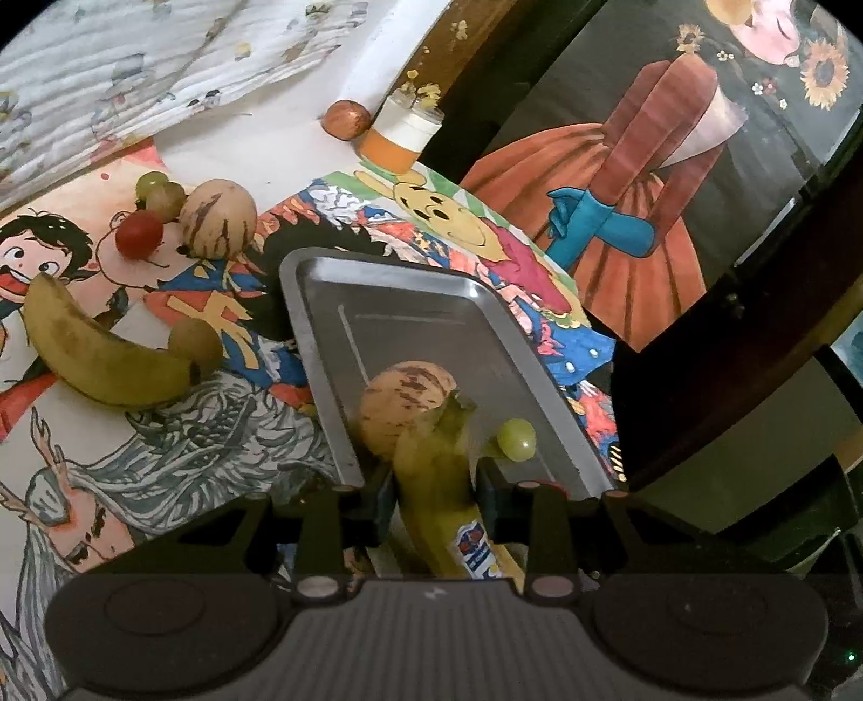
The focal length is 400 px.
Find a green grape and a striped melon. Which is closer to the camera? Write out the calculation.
Green grape: at (516, 440), depth: about 24.4 cm
Striped melon: at (405, 405), depth: about 17.2 cm
Comparison: 17.2 < 24.4
Answer: striped melon
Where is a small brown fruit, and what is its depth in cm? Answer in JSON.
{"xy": [194, 340], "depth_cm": 15.3}
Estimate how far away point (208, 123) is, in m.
0.291
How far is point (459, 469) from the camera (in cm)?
12.8
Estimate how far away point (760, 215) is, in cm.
62.9
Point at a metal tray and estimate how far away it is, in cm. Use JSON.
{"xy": [410, 324], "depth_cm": 29.0}
